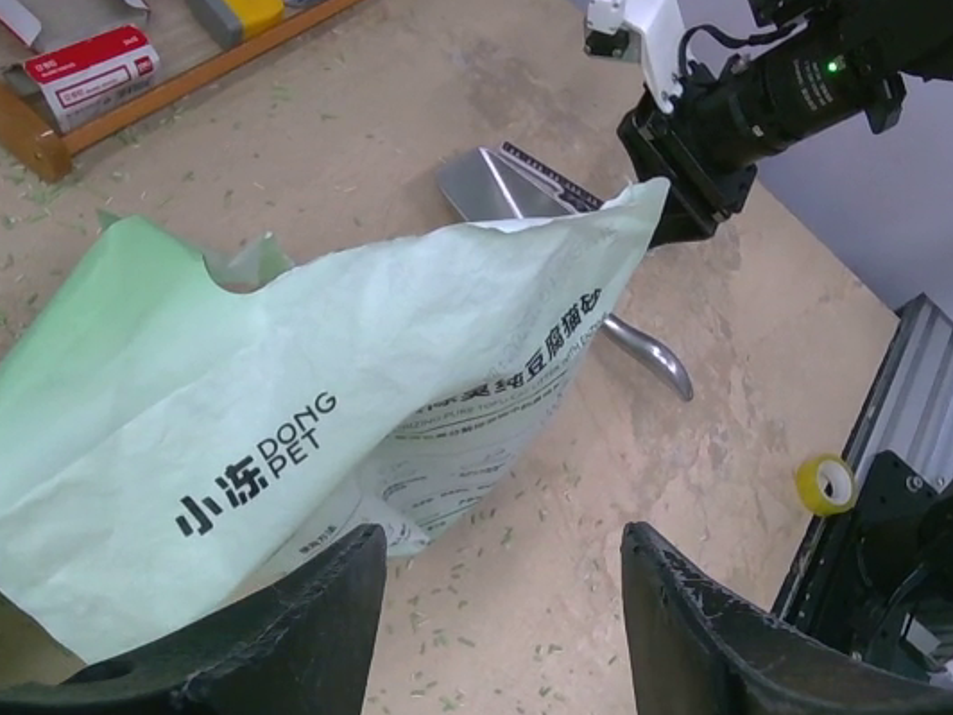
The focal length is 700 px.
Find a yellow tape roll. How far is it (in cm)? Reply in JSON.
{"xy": [824, 481], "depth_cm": 56.0}
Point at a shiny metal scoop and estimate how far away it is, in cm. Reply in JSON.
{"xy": [489, 185], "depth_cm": 49.7}
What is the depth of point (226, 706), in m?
0.070
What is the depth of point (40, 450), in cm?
20.9
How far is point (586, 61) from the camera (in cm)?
61.7
